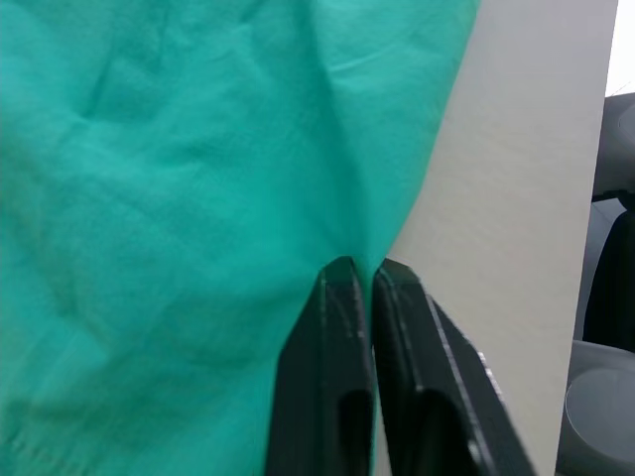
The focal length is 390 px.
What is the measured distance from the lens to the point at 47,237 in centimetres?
8.8

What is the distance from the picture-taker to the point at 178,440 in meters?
0.084

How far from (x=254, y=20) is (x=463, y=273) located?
0.102m

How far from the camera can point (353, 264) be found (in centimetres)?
8.5

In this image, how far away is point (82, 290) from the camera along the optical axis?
3.35 inches

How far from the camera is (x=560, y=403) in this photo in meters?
0.111

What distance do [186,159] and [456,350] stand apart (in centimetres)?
8.2

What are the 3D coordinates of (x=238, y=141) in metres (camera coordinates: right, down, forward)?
(-0.022, -0.027, 0.110)

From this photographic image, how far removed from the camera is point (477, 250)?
0.122 metres

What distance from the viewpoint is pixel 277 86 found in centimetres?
11.6

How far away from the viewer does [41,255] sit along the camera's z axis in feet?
0.288

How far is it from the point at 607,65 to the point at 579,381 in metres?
0.221

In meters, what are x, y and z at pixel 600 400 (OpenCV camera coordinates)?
(0.193, 0.112, 0.264)

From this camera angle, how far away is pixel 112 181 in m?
0.094

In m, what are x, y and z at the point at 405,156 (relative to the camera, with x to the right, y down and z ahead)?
(0.025, -0.023, 0.110)

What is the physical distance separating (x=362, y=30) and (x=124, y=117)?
75mm

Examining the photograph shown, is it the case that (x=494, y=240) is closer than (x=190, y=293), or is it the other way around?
(x=190, y=293)

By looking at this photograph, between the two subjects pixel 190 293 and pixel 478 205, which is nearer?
pixel 190 293

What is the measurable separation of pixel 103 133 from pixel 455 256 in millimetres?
106

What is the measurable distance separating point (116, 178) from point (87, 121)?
2.2cm
